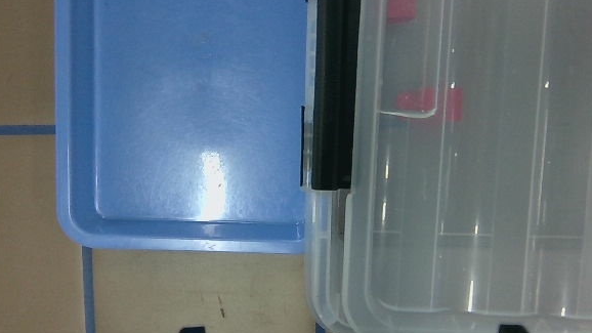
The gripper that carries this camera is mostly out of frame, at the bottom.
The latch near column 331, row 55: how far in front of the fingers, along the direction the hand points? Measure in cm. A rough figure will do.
15 cm
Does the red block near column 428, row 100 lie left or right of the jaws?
right
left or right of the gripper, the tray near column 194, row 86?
left
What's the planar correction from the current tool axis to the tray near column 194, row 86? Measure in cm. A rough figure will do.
left by 13 cm; up by 10 cm
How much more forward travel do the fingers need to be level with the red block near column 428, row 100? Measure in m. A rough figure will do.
0.18 m
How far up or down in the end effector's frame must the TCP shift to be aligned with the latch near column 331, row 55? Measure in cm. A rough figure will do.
up by 11 cm
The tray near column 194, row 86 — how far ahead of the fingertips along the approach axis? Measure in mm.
319 mm
